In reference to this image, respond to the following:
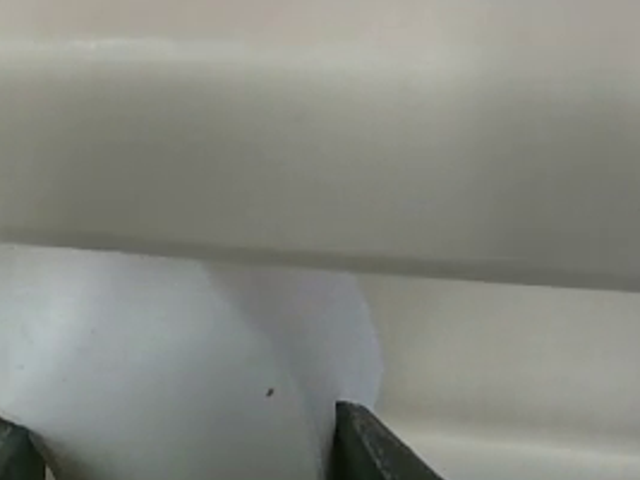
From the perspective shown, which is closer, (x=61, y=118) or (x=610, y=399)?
(x=61, y=118)

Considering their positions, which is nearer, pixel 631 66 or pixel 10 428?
pixel 631 66

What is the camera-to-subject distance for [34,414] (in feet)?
0.397

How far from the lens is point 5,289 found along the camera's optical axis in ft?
0.392

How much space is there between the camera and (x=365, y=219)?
3.25 inches

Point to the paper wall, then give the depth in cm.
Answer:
(159, 440), 11.9 cm

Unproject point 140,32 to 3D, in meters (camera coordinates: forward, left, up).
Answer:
(0.076, 0.015, 0.017)

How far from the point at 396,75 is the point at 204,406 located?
59mm

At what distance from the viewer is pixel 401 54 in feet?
0.246

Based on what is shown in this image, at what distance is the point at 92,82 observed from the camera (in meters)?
0.078

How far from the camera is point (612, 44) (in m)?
0.074

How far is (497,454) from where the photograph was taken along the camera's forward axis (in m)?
0.262

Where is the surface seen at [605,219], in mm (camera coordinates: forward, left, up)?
(83, -24, 2)

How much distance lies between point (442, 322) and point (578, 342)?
3.8cm

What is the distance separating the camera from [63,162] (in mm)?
82

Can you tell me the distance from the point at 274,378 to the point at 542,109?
0.182 feet

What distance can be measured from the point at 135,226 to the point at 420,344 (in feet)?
0.644

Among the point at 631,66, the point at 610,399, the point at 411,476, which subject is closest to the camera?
the point at 631,66
